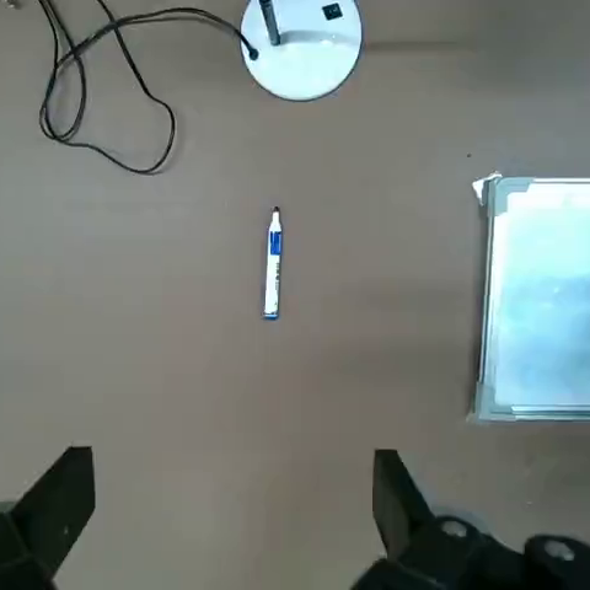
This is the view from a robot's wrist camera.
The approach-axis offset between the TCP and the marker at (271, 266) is 43.4cm.
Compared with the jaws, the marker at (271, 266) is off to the right.
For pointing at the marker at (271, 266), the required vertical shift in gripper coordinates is up.
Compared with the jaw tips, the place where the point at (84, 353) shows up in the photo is higher.
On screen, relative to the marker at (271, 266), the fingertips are lower.
